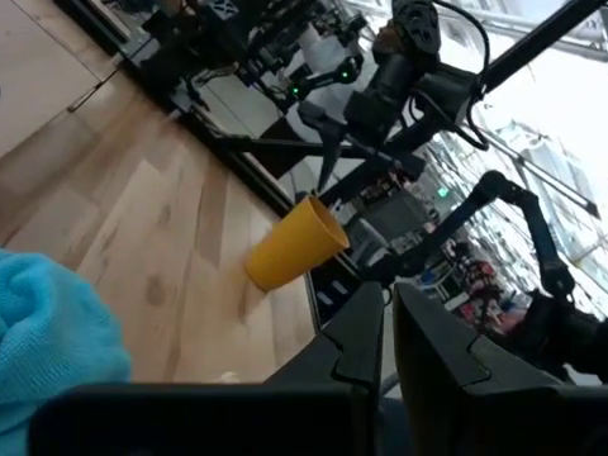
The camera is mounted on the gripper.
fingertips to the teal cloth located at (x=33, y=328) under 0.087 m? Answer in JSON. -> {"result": false}
